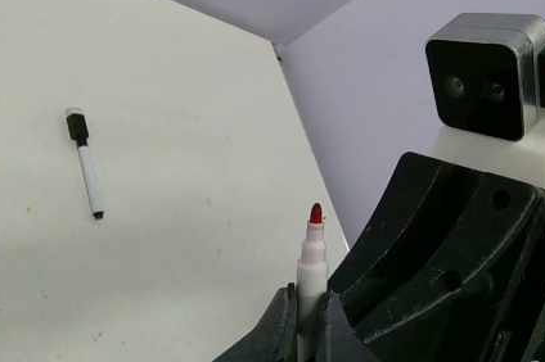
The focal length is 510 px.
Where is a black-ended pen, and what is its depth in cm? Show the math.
Location: (76, 123)
Edge pixels: (73, 109), (100, 218)
Size in the image = sqrt((100 - 73)^2 + (218 - 109)^2) = 112 px
Actual size ≈ 11.0 cm
Depth = focal length * actual size / size in the image = 510 * 11.0 / 112 = 50.1 cm
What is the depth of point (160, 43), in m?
0.631
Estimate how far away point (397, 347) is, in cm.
16.1
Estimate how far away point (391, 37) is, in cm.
84.6
